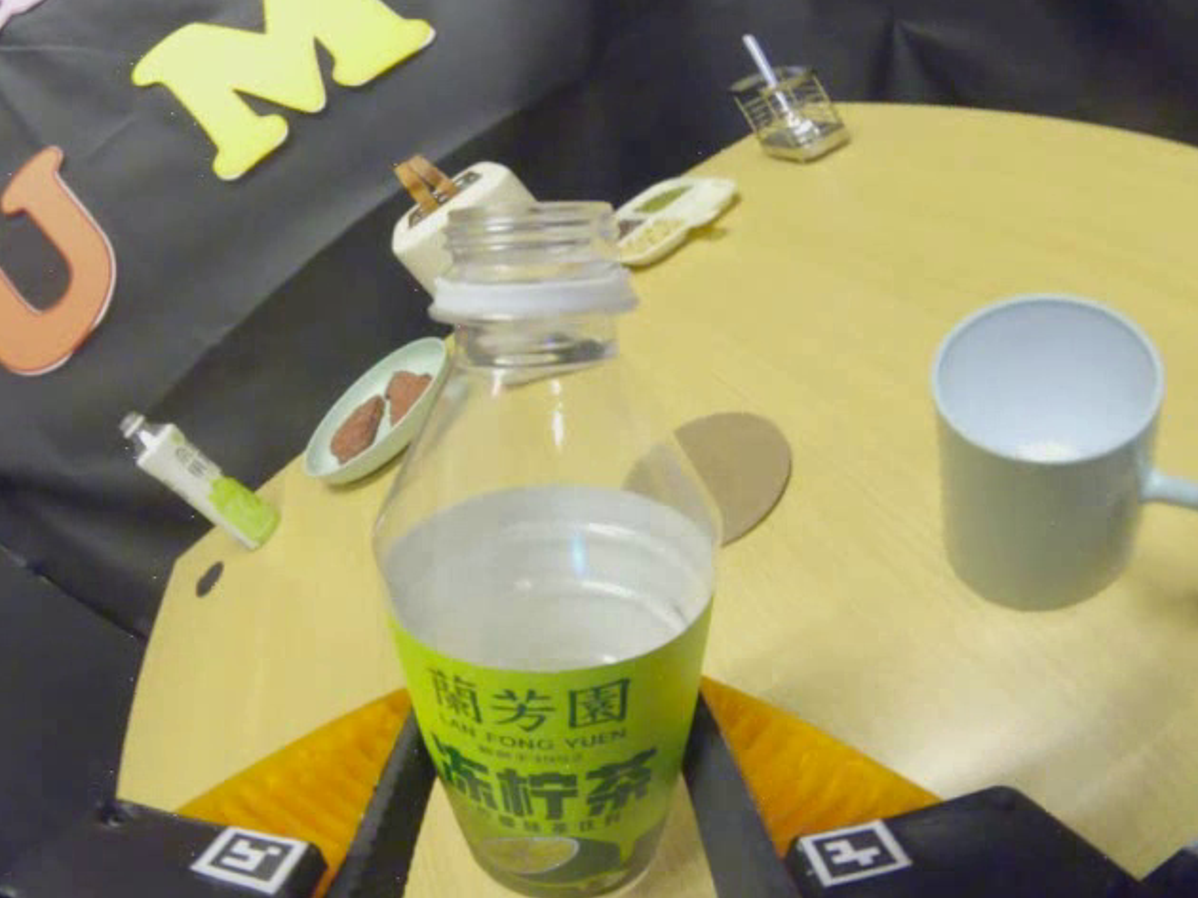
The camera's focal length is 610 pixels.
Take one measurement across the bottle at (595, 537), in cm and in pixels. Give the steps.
True size: about 5.7 cm
Endpoints: (385, 583), (716, 512)
Size in the image = sqrt((716 - 385)^2 + (583 - 512)^2) = 339 px
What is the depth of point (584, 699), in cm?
9.1
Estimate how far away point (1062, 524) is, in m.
0.121
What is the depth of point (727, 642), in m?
0.225
